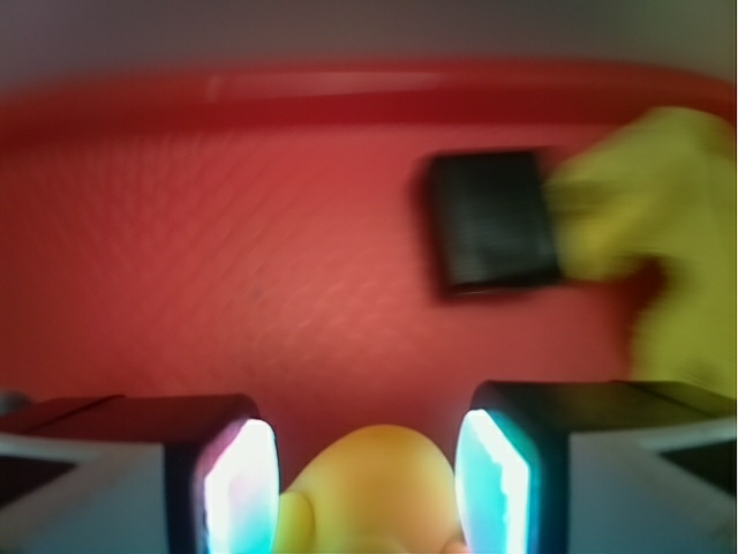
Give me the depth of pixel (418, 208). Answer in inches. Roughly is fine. 6 inches
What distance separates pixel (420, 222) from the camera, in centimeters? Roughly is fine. 16 centimeters
